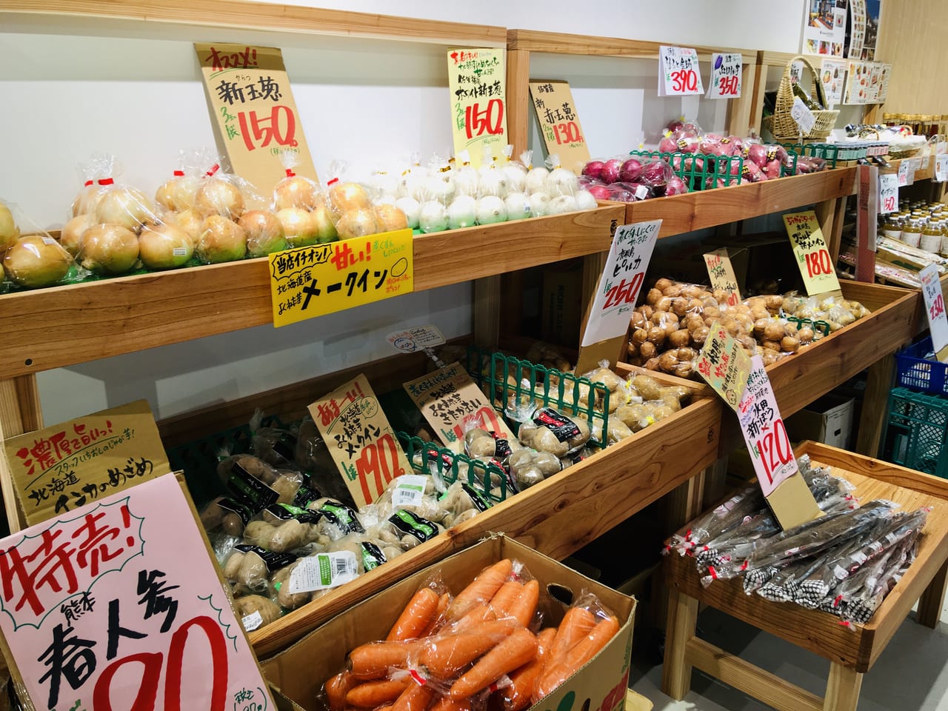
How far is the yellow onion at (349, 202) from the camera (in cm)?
148.2
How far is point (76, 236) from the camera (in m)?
1.21
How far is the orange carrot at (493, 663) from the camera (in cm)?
117.9
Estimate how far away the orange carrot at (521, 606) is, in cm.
132.5
